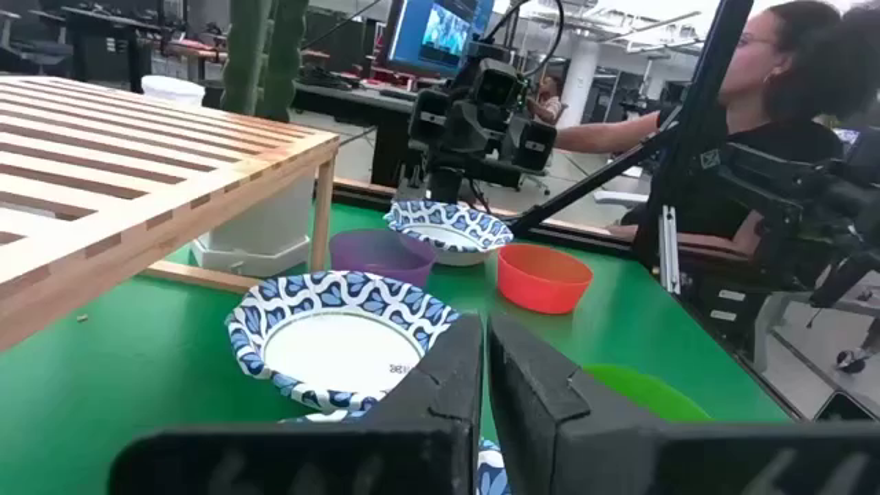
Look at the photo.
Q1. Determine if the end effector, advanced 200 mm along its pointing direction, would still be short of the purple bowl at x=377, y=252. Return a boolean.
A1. True

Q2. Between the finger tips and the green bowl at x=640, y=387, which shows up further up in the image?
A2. The finger tips are further up in the image.

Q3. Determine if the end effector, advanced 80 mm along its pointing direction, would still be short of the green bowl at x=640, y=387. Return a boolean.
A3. True

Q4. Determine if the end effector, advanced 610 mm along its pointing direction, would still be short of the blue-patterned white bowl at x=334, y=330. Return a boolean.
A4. False

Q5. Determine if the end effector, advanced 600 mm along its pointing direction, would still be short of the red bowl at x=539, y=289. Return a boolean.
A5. False

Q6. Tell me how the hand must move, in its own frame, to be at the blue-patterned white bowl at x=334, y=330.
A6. Go 109 mm to the left, 148 mm down and 256 mm forward.

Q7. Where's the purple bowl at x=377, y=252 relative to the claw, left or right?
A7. Left, judging by the image.

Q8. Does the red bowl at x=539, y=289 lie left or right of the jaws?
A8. Confirmed: right.

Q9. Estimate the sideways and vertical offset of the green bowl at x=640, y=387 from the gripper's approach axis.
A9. To center the green bowl at x=640, y=387 on the tool axis, the gripper moves 139 mm to the right and 158 mm down.

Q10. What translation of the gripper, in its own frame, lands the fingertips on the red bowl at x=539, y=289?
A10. The TCP reaches the red bowl at x=539, y=289 after a tool-frame translation of 99 mm to the right, 161 mm down and 375 mm forward.

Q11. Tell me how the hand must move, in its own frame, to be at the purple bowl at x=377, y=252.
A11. The TCP reaches the purple bowl at x=377, y=252 after a tool-frame translation of 92 mm to the left, 129 mm down and 410 mm forward.

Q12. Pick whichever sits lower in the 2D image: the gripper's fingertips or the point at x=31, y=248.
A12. The gripper's fingertips are lower in the 2D image.

